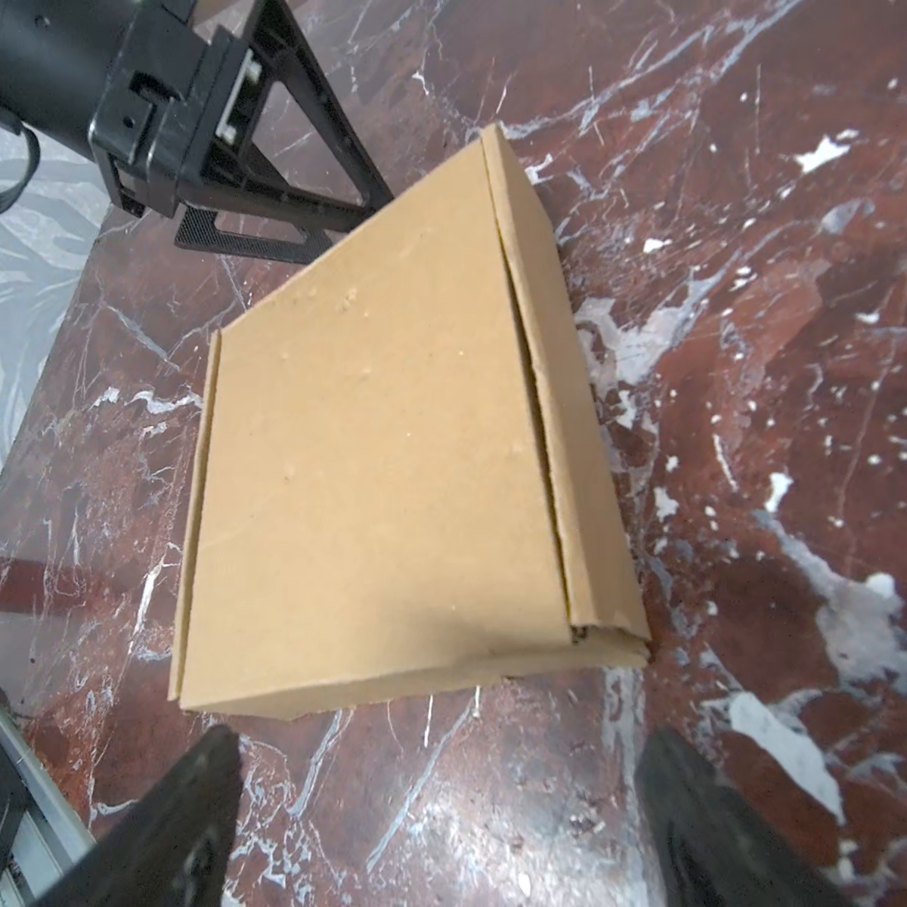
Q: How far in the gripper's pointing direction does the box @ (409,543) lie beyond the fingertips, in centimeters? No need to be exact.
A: 6
